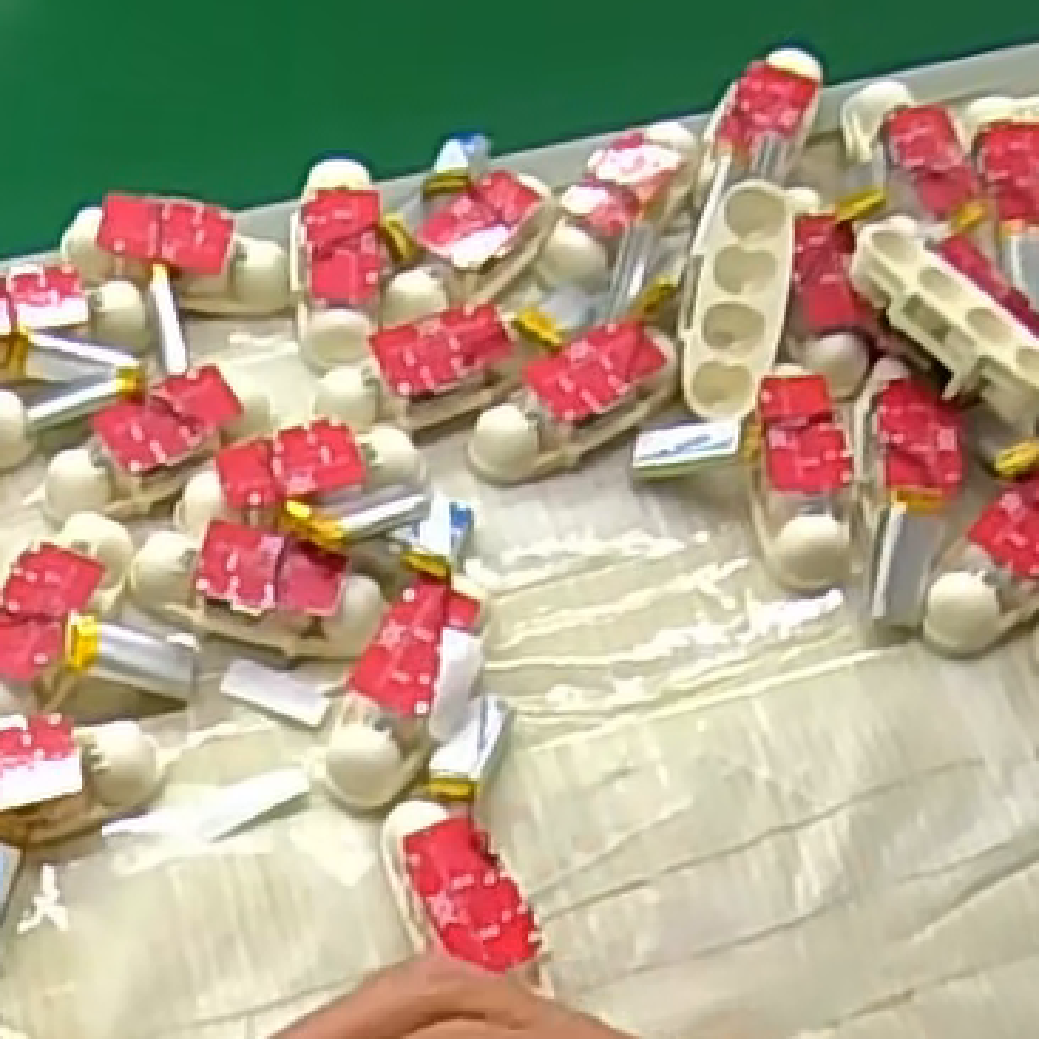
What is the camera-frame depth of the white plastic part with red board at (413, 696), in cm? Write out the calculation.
Edges: (470, 594), (338, 802)
Real span across the line of sight ≈ 5.9 cm
Apparent span = √((470 - 338)² + (802 - 594)²) = 246 px
Focal length ≈ 1730 px
Distance from the camera = focal length × real span / apparent span = 1730 × 5.9 / 246 = 41.5 cm
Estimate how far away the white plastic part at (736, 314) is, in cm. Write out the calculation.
Edges: (759, 178), (715, 421)
Real span across the line of sight ≈ 6.6 cm
Apparent span = √((759 - 715)² + (421 - 178)²) = 247 px
Distance from the camera = focal length × real span / apparent span = 1730 × 6.6 / 247 = 46.2 cm
